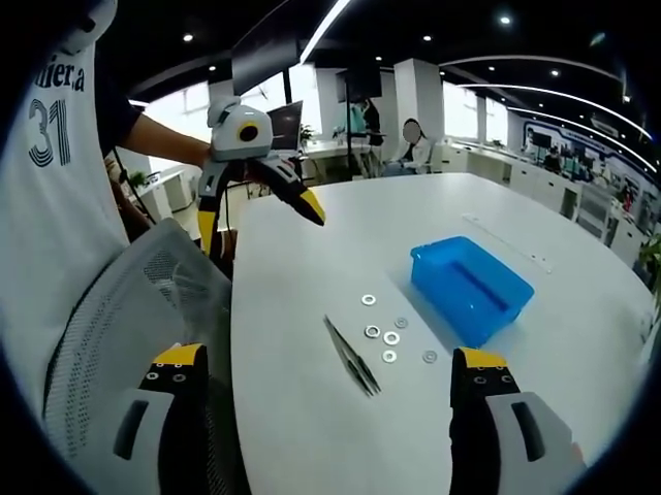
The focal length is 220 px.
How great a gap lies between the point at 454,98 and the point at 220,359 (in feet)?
19.413

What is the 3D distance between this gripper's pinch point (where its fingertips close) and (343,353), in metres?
0.120

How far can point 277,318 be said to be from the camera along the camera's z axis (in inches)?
11.26

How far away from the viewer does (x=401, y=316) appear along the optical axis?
0.891ft

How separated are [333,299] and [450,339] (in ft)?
0.565

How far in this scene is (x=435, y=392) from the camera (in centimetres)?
17.4

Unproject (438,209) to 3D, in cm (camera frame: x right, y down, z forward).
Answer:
(30.2, -12.2, 56.3)

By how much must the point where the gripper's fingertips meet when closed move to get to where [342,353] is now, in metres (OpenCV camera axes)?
(0.008, 0.053, 0.107)

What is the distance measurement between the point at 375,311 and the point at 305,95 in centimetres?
444.1

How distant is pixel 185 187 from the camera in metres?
3.415

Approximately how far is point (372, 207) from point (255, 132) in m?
0.425

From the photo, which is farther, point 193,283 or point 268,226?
point 268,226

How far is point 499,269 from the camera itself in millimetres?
261

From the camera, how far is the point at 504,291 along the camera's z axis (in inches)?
9.94

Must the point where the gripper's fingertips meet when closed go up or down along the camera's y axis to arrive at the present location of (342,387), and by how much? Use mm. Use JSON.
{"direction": "down", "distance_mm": 77}

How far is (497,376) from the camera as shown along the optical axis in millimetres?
64

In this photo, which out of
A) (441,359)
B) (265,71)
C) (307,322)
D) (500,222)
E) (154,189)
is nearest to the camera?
(441,359)

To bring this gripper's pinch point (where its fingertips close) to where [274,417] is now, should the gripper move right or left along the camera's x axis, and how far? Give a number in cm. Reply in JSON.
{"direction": "left", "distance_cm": 6.1}

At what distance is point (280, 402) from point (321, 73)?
15.540 ft

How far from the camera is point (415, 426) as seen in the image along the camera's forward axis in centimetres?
14.7

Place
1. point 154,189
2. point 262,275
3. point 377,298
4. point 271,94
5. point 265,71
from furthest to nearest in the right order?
point 271,94, point 154,189, point 265,71, point 262,275, point 377,298

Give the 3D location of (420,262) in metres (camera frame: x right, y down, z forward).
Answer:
(0.124, 0.013, 0.288)

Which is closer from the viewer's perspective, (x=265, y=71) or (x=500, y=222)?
(x=500, y=222)

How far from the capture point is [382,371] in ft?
0.678

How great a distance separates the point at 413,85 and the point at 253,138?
4438mm

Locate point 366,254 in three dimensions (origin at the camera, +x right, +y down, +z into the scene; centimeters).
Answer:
(6.3, 0.2, 40.2)

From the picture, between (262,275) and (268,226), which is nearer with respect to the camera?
(262,275)
